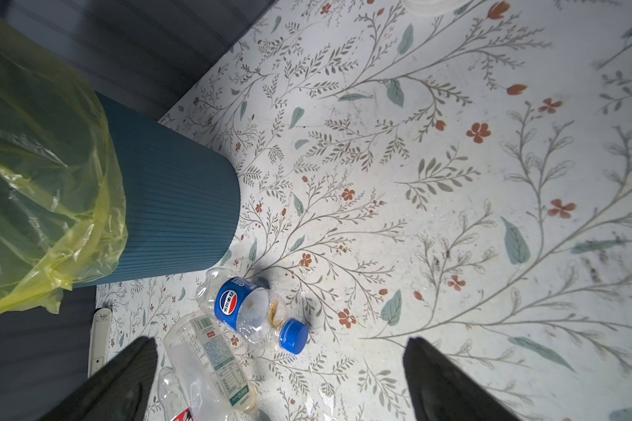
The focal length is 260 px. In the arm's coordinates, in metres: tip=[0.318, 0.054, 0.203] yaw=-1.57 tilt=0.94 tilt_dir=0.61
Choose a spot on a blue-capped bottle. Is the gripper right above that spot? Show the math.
Blue-capped bottle: at (231, 298)
Going straight down, the gripper lands at: (403, 304)
Gap right in the image ≈ -0.179 m
Gap up in the image ≈ 0.002 m
Image right, in the arm's axes = (cos(yaw), sin(yaw)) = (cos(-1.57), sin(-1.57)) = (0.001, -1.000)
Image up, in the arm's axes = (-sin(yaw), cos(yaw)) = (1.000, 0.001)
Move = gap right × image right + gap up × image up = -0.179 × (0.001, -1.000) + 0.002 × (1.000, 0.001) = (0.002, 0.179) m
Goal = tip + move = (0.318, 0.054) + (0.002, 0.179) = (0.320, 0.233) m
Length of the move = √(0.002² + 0.179²) = 0.179 m
Lined up (within 0.02 m)? 0.179 ≥ 0.02, so no
